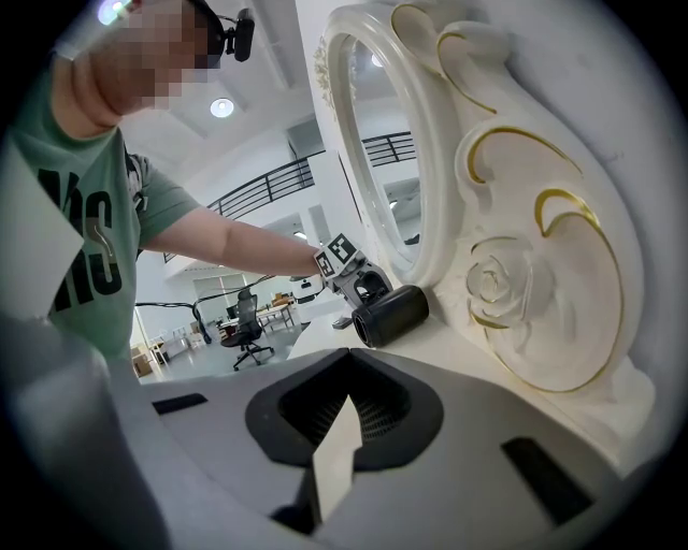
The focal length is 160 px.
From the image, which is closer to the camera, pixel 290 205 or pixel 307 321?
pixel 307 321

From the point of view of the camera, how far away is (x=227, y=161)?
332.3 centimetres

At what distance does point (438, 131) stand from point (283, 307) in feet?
13.021

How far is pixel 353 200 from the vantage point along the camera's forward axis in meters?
1.158

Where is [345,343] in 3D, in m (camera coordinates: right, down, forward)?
(-0.002, 0.223, 0.484)

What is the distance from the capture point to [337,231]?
119.4 centimetres

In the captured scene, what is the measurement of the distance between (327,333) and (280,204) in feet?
11.432

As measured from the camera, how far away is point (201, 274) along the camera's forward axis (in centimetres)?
490.2

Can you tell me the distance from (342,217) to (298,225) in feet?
9.775

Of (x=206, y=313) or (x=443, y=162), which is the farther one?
(x=206, y=313)

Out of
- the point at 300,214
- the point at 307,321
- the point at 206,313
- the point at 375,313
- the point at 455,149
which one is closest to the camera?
the point at 455,149

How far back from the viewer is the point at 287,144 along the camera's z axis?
3253mm

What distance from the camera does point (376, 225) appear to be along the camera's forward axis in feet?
1.709

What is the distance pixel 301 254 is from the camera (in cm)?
38.6

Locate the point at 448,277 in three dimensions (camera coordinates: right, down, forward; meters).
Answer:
(0.126, 0.007, 0.181)

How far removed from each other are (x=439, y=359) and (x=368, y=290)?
0.808 feet

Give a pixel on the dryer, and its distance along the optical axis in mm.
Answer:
[391,315], 257 mm

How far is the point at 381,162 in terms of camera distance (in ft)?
9.292
